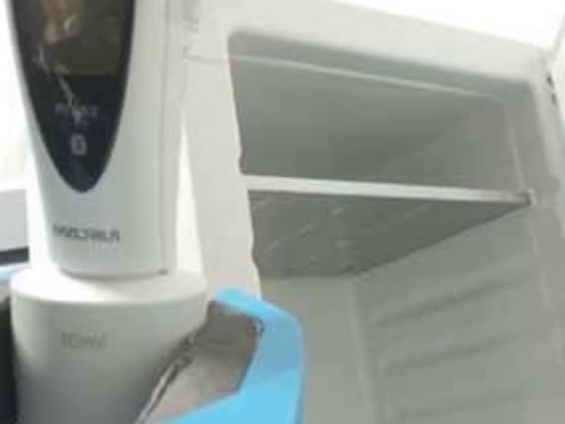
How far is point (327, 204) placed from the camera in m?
0.574

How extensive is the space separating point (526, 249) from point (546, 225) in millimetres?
26

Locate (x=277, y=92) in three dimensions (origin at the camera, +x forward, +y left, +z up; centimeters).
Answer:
(60.1, 0.3, 8.2)

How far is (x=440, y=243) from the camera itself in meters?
0.734

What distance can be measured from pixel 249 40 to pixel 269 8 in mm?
24

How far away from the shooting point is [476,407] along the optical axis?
2.226 ft

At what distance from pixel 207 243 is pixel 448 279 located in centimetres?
31.3

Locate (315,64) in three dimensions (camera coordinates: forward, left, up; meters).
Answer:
(0.574, -0.022, 0.097)

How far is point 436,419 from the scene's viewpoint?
714 mm

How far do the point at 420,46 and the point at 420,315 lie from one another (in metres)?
0.256

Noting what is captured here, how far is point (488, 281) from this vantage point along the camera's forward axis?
2.237 ft

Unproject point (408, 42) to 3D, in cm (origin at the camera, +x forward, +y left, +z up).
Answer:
(58.7, -8.6, 11.5)

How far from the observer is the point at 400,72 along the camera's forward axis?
0.603m

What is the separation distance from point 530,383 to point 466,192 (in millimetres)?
154

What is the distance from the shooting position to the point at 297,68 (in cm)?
57.1

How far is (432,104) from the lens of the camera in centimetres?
66.3

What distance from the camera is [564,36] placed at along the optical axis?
0.605 meters
